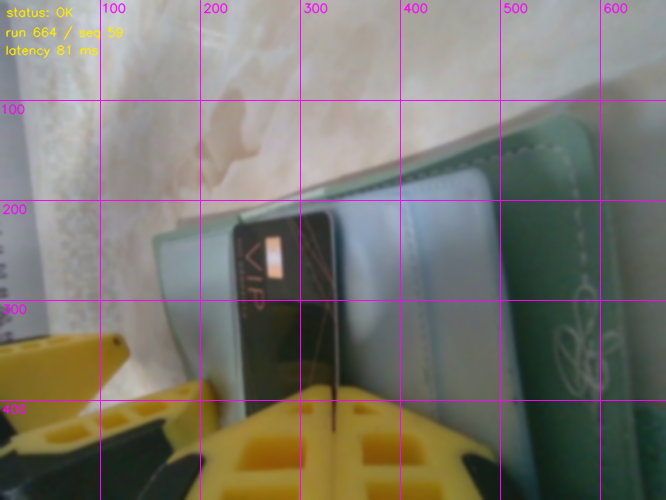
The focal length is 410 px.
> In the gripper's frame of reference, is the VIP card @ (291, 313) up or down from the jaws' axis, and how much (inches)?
0.5 inches up.
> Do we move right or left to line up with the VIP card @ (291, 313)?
Left.
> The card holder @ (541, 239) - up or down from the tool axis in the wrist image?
Up.
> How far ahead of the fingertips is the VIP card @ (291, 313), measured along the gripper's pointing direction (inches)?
0.9 inches.
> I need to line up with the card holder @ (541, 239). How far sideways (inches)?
1.2 inches right.
